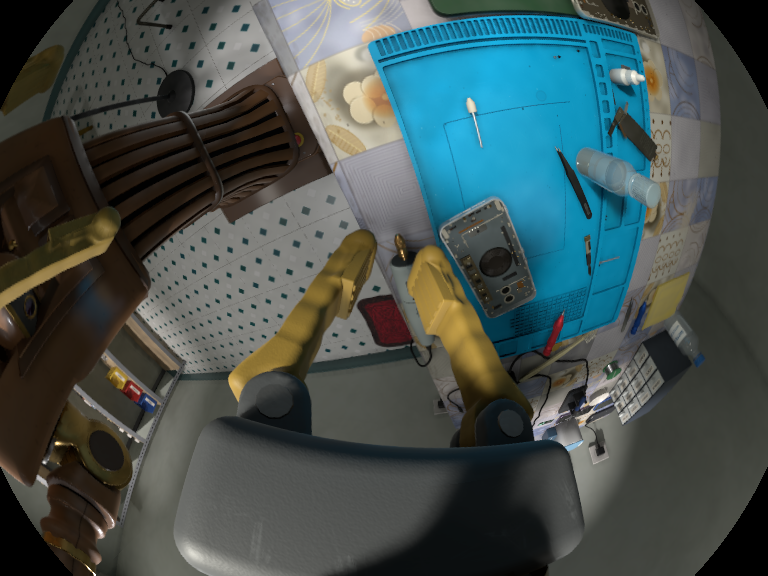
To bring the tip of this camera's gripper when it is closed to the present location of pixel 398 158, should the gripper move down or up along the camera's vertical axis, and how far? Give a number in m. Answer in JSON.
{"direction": "up", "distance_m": 0.106}

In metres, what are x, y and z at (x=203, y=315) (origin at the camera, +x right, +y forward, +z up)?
(-1.242, 1.446, -0.189)

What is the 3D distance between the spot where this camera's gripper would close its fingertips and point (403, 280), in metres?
0.129

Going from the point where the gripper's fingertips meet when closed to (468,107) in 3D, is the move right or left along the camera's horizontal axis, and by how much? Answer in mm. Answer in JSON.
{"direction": "right", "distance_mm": 68}

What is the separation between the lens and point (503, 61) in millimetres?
144

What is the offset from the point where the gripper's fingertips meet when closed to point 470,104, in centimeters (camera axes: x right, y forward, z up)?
(6.9, 3.6, 14.3)

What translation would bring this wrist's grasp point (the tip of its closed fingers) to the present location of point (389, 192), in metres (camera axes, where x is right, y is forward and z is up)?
(0.001, 0.103, 0.079)

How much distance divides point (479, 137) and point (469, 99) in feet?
0.120

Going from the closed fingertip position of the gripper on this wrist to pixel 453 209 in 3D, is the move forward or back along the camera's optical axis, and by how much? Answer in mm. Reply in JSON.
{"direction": "forward", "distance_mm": 108}

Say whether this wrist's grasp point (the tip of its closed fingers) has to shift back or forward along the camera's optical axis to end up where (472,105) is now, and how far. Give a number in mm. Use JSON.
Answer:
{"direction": "forward", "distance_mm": 36}

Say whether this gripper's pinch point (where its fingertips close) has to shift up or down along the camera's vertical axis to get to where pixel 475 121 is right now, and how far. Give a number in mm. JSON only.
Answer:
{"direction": "up", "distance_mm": 133}

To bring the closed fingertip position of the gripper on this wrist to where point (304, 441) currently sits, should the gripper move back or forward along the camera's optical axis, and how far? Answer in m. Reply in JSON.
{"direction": "back", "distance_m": 0.097}

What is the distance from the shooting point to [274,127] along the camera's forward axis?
58.0 cm

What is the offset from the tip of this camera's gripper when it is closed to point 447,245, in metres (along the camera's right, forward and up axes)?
(0.062, 0.126, 0.031)

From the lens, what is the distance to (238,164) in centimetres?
50.6

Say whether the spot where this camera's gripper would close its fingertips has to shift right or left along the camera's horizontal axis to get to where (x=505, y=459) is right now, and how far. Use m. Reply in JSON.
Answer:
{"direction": "right", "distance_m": 0.021}

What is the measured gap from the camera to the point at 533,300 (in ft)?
1.024

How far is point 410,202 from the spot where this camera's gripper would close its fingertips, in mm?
132
